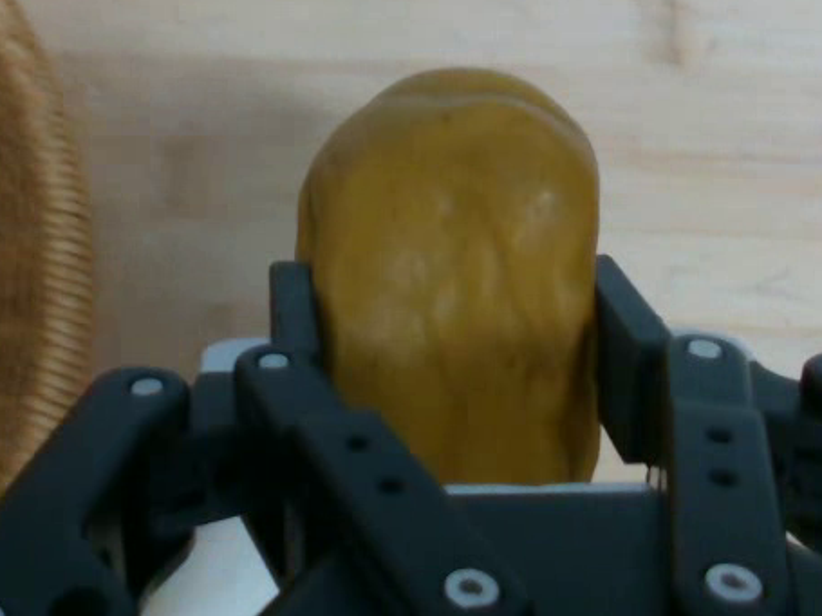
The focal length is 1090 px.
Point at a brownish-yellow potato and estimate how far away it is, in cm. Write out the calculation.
Position in the image: (456, 266)
Opposite edges: (313, 275), (595, 275)
Apparent size = 595 - 313 = 282 px
Real size: about 4.4 cm
Distance from the camera = focal length * real size / apparent size = 1090 * 4.4 / 282 = 17.0 cm
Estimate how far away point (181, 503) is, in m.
0.142
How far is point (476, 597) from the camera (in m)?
0.092
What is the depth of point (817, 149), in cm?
31.0
